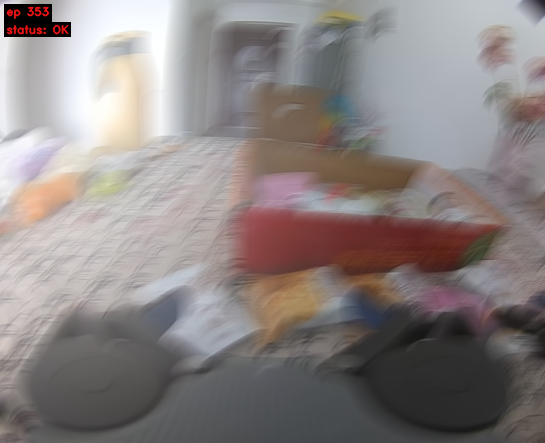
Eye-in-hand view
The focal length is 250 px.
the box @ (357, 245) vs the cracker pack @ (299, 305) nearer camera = cracker pack
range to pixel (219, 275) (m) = 0.221
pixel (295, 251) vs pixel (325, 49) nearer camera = pixel (295, 251)
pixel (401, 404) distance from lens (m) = 0.040
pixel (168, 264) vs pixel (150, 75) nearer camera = pixel (168, 264)
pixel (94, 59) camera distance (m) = 1.906
